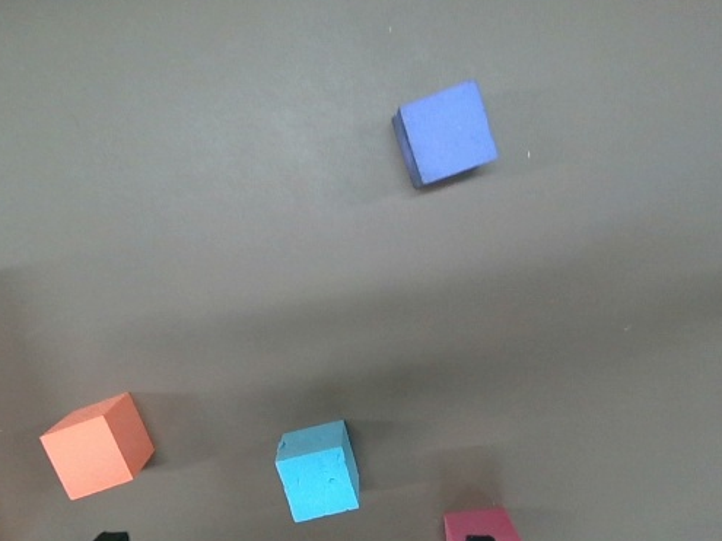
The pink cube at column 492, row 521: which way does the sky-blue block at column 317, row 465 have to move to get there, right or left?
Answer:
right
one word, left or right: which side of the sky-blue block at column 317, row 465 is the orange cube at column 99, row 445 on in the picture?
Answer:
left
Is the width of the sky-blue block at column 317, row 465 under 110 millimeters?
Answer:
yes
